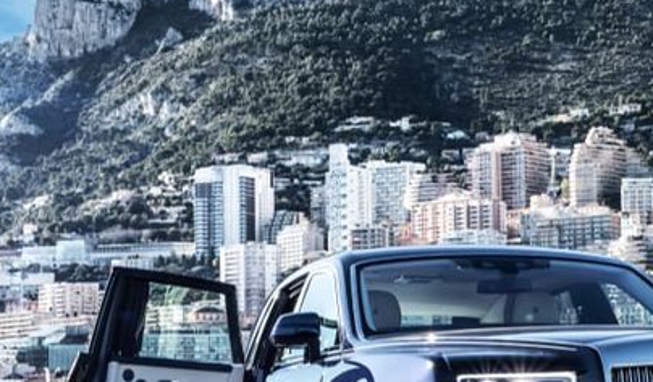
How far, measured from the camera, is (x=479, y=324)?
8.42m

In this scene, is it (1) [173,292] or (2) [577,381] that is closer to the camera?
(2) [577,381]

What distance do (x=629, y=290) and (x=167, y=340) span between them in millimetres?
2660

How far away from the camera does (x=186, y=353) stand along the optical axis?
9.97 m

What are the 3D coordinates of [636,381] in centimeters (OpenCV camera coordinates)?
(112, 68, 692)

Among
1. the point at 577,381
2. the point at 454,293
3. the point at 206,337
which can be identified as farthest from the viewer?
the point at 206,337

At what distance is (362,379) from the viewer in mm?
7609

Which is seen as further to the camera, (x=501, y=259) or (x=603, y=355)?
(x=501, y=259)

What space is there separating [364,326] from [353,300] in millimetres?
228

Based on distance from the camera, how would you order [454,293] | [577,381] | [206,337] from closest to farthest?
[577,381]
[454,293]
[206,337]

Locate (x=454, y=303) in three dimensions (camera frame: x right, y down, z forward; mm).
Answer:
(570, 498, 8531)

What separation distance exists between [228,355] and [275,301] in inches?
14.1

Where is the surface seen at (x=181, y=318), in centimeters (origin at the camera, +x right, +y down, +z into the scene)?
(-93, 81, 1233)

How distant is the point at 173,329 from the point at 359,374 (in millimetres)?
3729

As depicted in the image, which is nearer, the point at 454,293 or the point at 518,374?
the point at 518,374

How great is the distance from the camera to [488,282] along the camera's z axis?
8666 mm

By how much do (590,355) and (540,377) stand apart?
7.9 inches

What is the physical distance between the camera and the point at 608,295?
8.78m

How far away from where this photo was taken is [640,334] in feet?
23.8

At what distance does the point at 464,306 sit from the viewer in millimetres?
8538

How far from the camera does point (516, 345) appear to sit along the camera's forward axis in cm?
716

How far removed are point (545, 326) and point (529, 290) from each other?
1.66 feet

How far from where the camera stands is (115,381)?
859 cm
